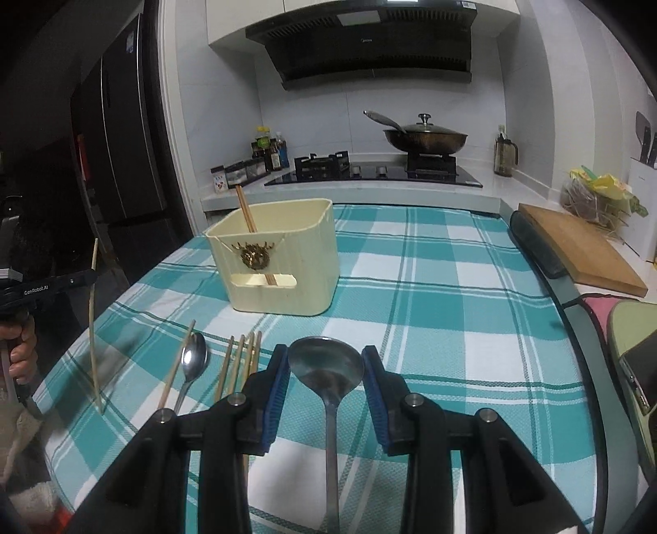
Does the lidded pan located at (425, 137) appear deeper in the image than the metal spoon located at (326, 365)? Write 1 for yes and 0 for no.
1
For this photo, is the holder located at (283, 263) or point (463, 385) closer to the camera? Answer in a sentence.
Point (463, 385) sits closer.
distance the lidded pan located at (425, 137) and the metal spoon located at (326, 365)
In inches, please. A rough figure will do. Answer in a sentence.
I get 32in.
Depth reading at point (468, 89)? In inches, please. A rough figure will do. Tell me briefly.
Looks like 29in.
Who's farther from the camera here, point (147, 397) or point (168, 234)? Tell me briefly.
Point (168, 234), by depth.
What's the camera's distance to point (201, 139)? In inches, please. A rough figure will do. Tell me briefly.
Close to 31in.
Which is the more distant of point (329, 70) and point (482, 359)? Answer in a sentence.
Point (329, 70) is further away.
